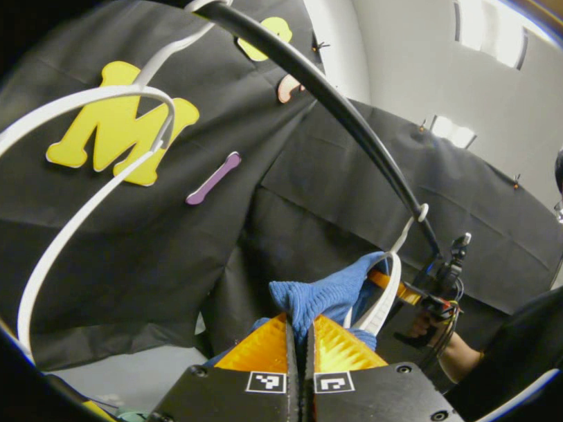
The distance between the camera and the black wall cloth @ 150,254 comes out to 26.3 in.
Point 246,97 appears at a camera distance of 24.9 in.
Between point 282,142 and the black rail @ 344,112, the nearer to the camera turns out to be the black rail @ 344,112.
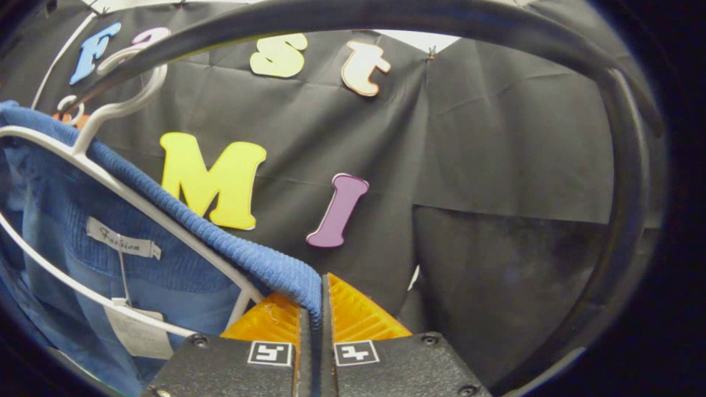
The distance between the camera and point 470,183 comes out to 24.7 in.
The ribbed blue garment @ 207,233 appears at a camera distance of 3.7 in.
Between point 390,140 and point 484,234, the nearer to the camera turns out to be point 484,234.
